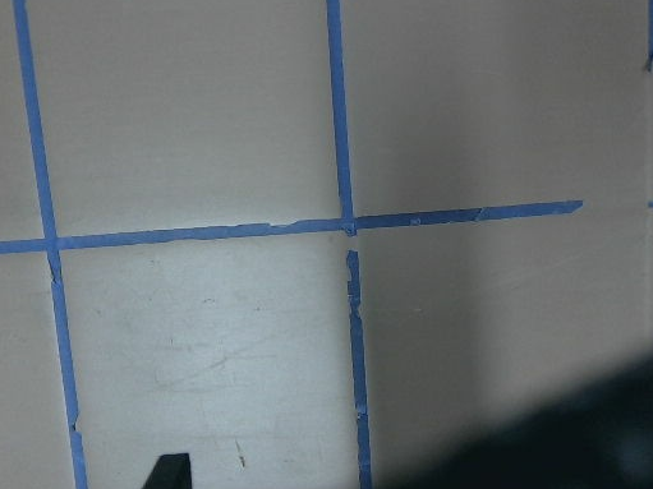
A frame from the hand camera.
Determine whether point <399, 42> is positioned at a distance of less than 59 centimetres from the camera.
yep

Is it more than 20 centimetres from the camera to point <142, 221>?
yep

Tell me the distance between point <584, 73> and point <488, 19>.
That's roughly 8.5 centimetres.

